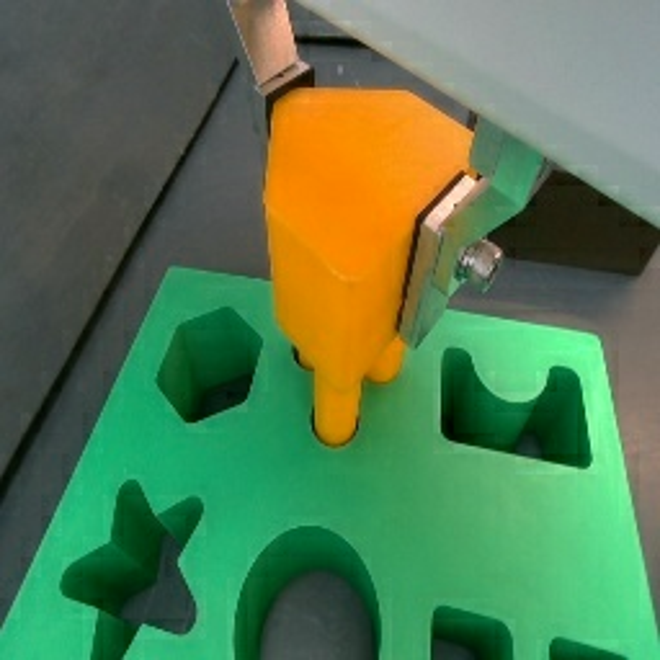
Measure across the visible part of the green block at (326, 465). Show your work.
Physical size ≈ 22.9 cm
Edges: (78, 465), (622, 465)
Apparent size = 622 − 78 = 544 px
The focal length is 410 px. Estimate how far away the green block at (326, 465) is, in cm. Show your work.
Distance = focal length × physical size / apparent size = 410 × 22.9 / 544 = 17.3 cm
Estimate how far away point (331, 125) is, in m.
0.13
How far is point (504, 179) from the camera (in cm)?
9.2
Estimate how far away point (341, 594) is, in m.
0.19
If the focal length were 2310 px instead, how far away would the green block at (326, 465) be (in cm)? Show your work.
Distance = focal length × physical size / apparent size = 2310 × 22.9 / 544 = 97.2 cm
